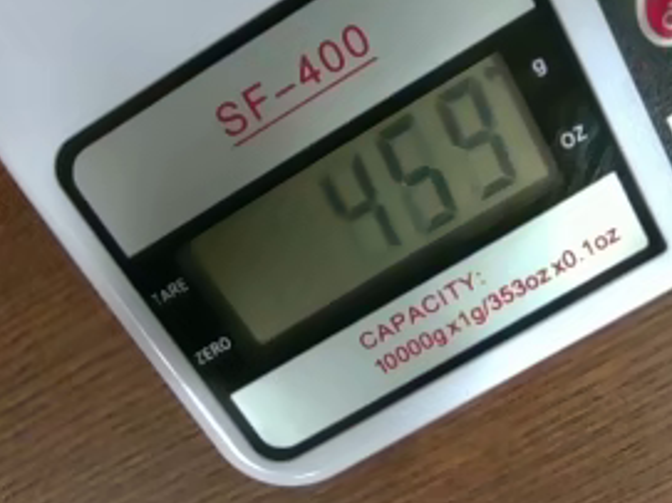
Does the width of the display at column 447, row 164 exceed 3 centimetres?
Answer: No
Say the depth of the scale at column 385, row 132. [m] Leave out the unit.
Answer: 0.109
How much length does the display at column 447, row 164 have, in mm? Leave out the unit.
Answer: 49
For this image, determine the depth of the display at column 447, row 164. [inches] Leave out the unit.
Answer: 4.4
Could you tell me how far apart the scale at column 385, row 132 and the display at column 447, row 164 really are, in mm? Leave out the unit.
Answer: 10
